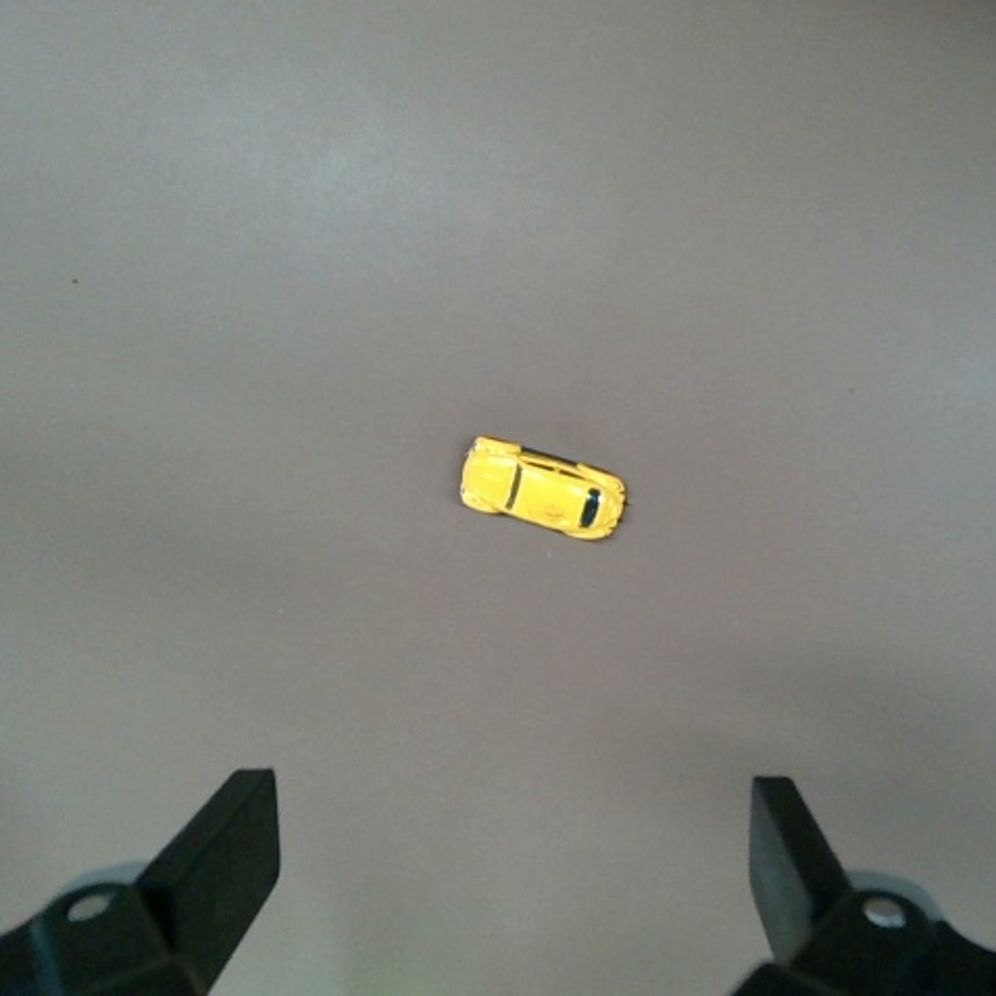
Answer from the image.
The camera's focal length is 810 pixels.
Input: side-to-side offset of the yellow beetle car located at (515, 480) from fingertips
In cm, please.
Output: Left by 2cm
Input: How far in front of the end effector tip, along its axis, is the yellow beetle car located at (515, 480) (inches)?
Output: Approximately 14in
